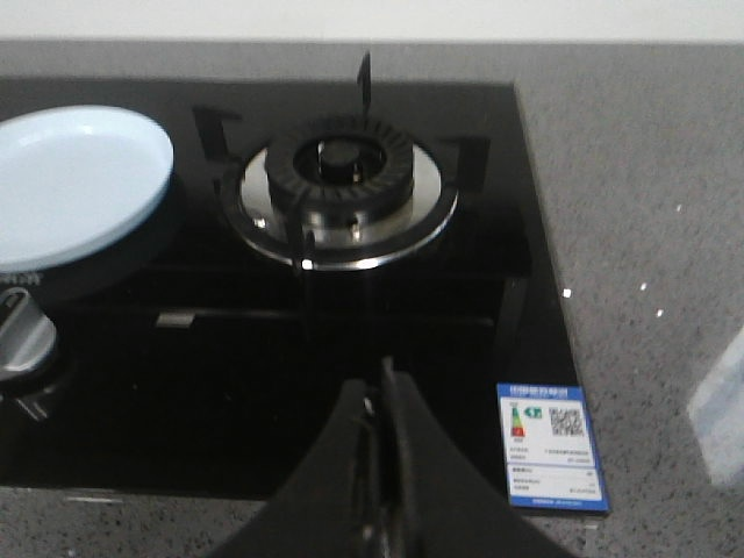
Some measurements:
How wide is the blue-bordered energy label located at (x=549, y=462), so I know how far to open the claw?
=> around 4.6 centimetres
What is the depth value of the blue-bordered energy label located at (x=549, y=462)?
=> around 28.8 centimetres
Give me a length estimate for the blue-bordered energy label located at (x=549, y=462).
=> around 6.6 centimetres
